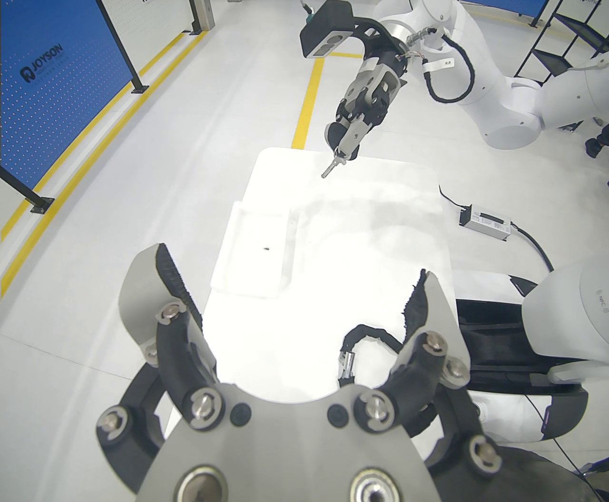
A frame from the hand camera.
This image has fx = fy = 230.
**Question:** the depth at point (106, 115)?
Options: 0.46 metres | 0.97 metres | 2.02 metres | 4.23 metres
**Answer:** 2.02 metres

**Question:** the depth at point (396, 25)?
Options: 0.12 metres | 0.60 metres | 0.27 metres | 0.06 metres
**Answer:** 0.27 metres

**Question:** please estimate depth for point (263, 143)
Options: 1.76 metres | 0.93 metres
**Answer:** 1.76 metres

